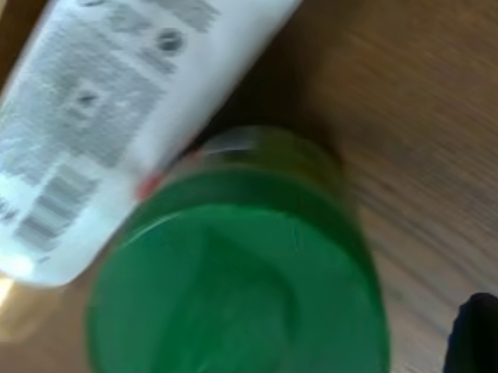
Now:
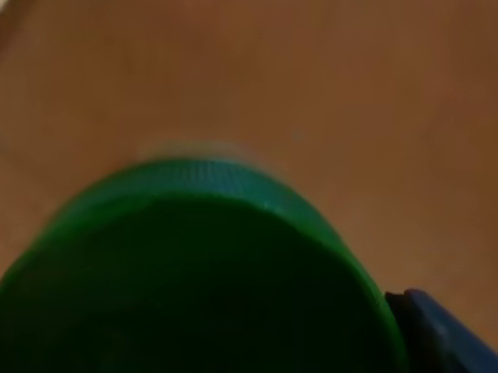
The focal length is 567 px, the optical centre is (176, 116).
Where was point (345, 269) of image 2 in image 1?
on the gripper
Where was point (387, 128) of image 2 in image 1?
out of view
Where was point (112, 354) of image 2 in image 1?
moved
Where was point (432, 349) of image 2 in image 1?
on the gripper
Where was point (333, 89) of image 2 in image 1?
out of view
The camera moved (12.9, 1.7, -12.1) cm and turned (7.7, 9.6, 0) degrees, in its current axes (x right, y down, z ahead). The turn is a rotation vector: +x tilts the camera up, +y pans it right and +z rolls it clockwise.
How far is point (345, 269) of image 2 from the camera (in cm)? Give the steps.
Match in image 1: it moves with the camera, so can't triangulate
Depth ~ 7.4 cm
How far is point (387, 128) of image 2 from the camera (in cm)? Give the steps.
Match in image 1: out of view, so can't triangulate
Depth ~ 30.4 cm
